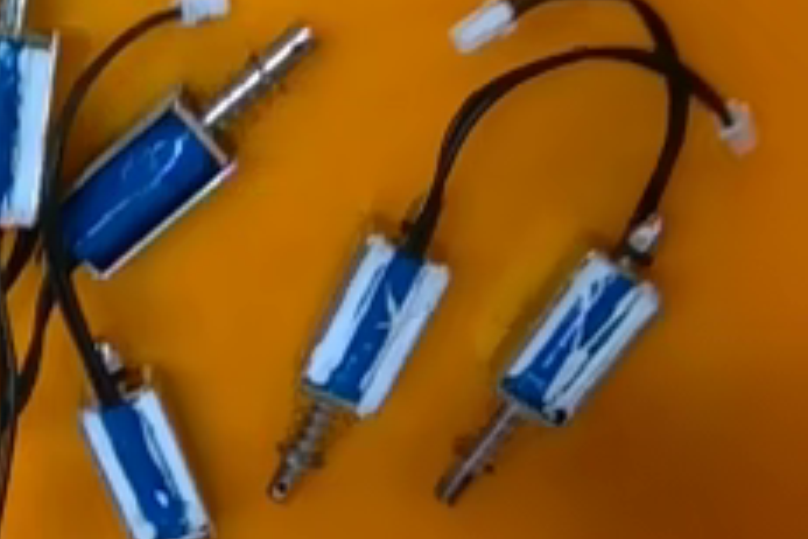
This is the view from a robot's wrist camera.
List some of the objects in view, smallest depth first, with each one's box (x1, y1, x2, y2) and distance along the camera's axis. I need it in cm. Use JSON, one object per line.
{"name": "blue solenoid", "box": [59, 24, 318, 280], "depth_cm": 21.5}
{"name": "blue solenoid", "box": [269, 231, 451, 500], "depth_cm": 22.4}
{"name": "blue solenoid", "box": [434, 252, 661, 504], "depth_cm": 22.5}

